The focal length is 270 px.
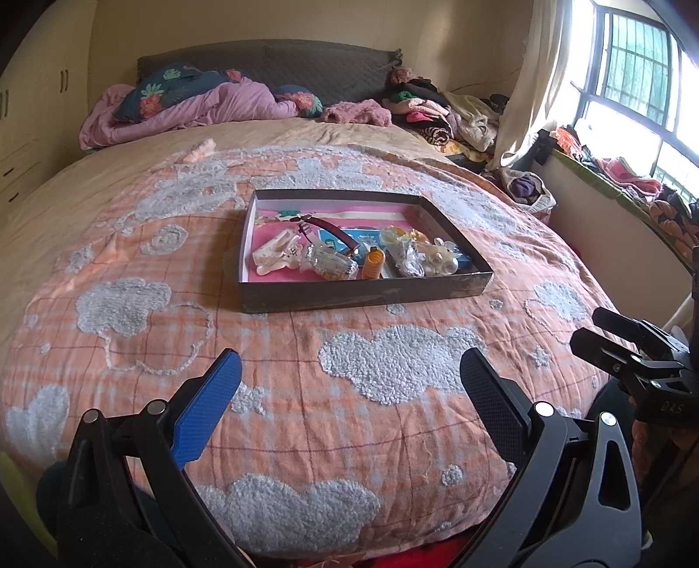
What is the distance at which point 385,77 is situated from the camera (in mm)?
1669

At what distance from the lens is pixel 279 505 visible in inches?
5.52

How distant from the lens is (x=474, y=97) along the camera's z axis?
159.4cm

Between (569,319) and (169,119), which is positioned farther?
(169,119)

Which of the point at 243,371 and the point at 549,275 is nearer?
the point at 243,371

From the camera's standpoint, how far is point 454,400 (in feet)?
0.716

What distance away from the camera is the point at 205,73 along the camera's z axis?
1073mm

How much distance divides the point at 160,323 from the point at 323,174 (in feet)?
1.579

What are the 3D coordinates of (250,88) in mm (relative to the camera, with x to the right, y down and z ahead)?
(-545, -1057, 1152)

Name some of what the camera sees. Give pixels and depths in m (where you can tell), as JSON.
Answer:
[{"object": "shallow dark box", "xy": [363, 294], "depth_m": 0.275}, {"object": "orange cloud-pattern quilt", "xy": [393, 363], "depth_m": 0.243}, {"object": "maroon strap", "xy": [337, 232], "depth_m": 0.319}, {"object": "white hair clip", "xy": [275, 256], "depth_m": 0.289}, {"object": "orange coil", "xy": [372, 263]}]

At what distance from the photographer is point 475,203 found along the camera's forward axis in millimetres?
610

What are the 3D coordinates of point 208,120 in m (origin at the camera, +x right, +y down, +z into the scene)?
(-0.759, -0.855, 1.129)

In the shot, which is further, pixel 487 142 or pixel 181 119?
pixel 487 142

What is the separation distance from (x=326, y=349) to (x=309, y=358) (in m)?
0.018

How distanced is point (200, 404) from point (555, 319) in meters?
0.433

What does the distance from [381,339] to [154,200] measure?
19.63 inches

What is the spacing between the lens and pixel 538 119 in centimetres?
124.5

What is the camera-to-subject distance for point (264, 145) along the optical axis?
782 millimetres
